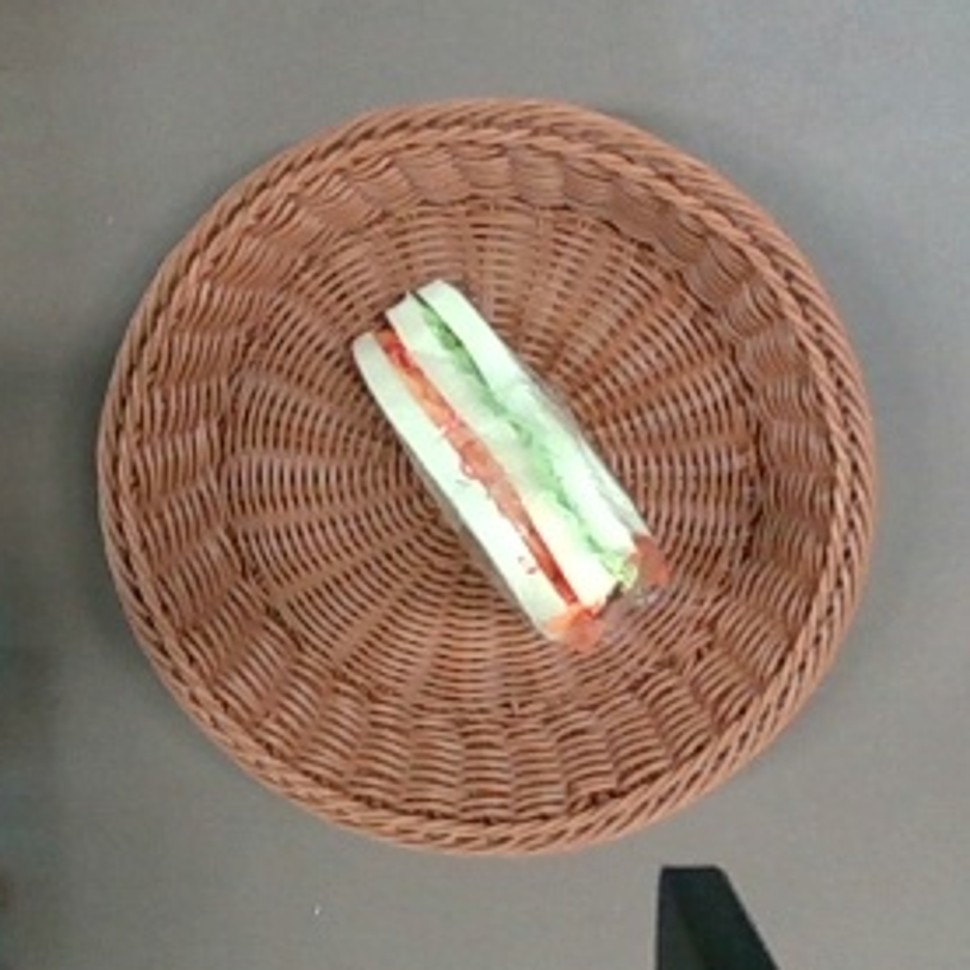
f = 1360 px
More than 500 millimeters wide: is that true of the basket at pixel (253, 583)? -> No.
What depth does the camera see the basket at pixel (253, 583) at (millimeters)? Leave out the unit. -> 570
